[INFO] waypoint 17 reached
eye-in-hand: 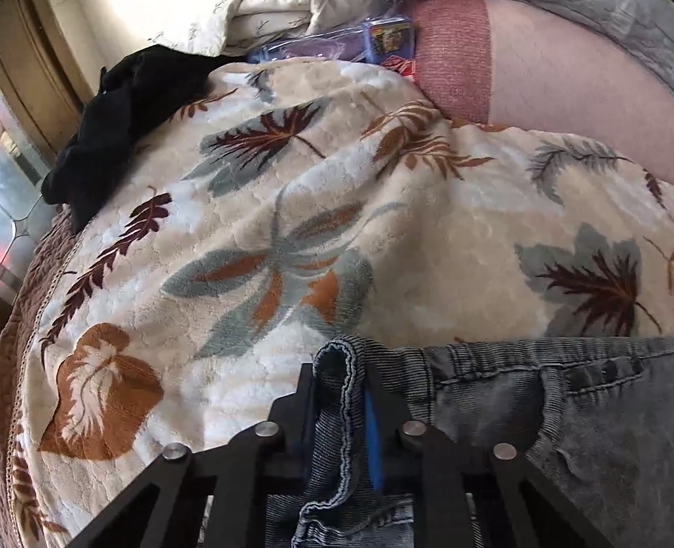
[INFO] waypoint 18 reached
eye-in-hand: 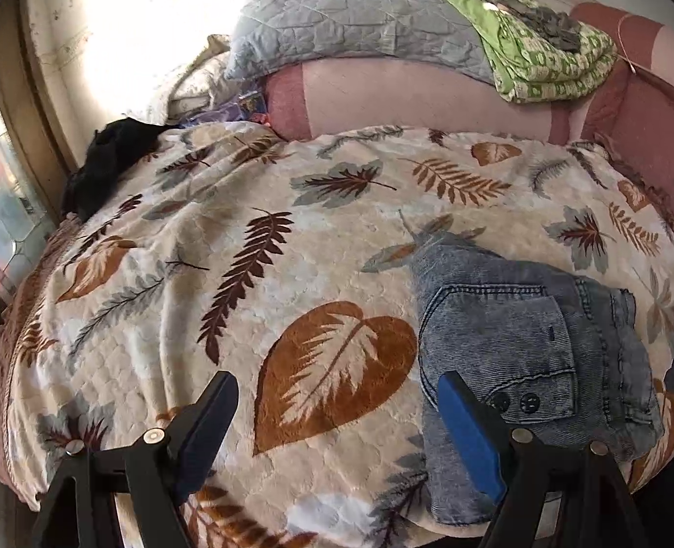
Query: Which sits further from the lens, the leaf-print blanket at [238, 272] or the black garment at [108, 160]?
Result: the black garment
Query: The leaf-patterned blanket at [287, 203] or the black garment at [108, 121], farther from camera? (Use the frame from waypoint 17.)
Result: the black garment
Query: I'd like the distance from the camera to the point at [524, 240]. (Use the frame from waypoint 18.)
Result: 33.4 cm
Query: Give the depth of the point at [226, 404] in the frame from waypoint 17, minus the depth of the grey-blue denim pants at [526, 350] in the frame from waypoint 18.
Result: -4.5 cm
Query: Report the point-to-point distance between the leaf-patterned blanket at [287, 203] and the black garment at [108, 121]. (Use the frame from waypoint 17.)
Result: 31.3 cm
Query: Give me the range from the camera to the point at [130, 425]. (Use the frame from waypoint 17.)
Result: 13.6 cm
